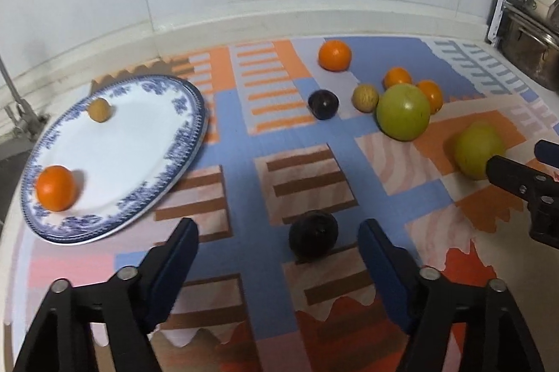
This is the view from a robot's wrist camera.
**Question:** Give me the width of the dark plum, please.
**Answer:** 2.9 cm.

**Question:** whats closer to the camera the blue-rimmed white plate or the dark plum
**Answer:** The dark plum.

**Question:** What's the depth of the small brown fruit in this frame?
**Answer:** 22.6 cm.

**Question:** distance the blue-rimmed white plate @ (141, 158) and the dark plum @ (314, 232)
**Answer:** 15.5 cm.

